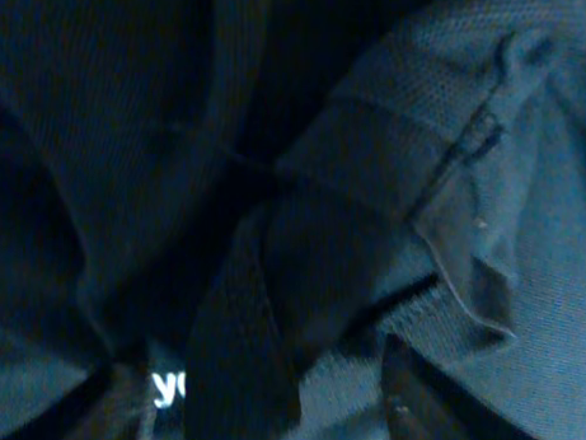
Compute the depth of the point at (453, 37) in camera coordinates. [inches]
Approximately 2.6 in.
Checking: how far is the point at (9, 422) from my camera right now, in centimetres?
It's about 9.7 cm away.
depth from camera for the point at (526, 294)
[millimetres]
Its depth is about 106 mm.
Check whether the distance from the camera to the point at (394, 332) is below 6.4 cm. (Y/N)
N
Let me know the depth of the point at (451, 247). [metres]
The point at (451, 247) sits about 0.070 m away.
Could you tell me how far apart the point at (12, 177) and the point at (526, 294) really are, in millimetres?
Close to 123 mm.
